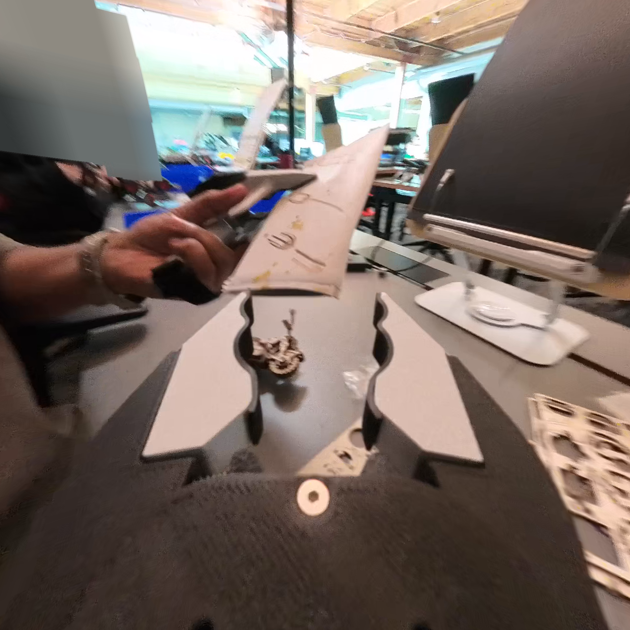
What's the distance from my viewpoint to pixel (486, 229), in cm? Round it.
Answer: About 36 centimeters.
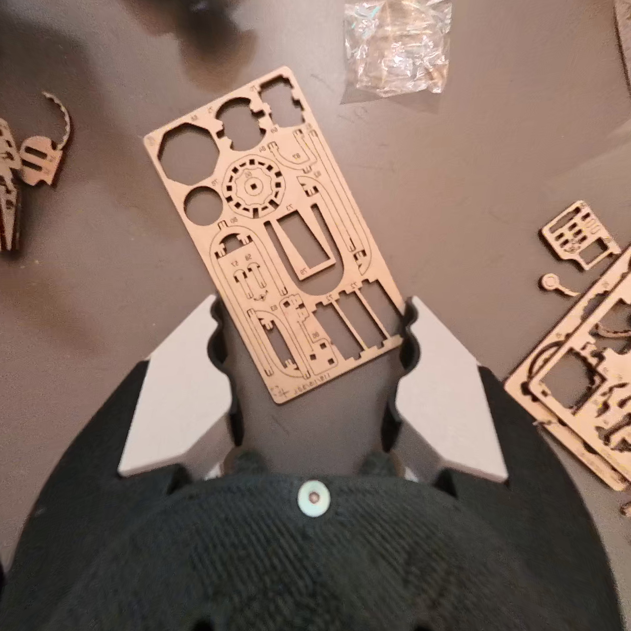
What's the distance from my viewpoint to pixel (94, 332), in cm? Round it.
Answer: About 15 centimeters.
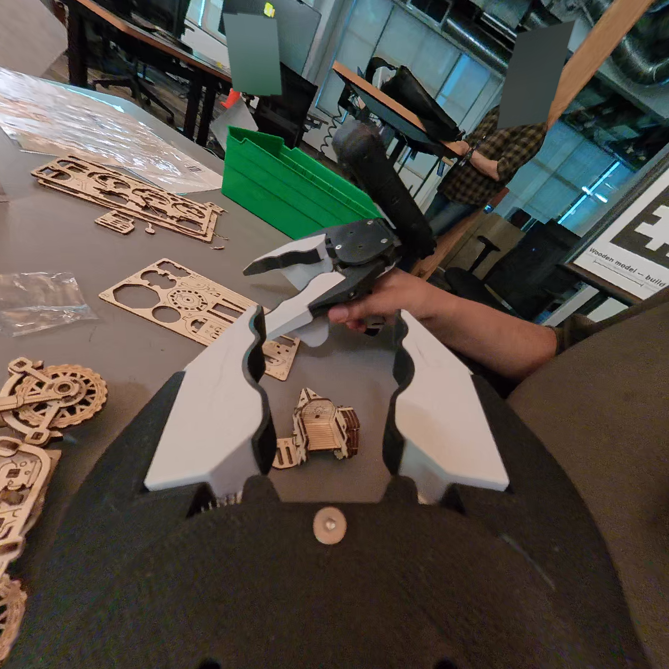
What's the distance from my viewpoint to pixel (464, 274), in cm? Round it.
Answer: About 192 centimeters.
